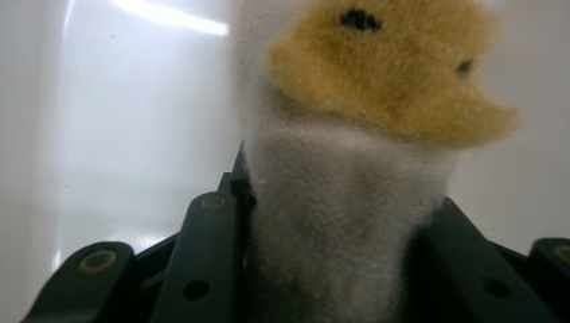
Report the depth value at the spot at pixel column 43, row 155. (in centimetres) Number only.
12.2
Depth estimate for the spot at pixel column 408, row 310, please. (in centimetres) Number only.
6.6
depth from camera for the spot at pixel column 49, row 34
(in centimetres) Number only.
12.1
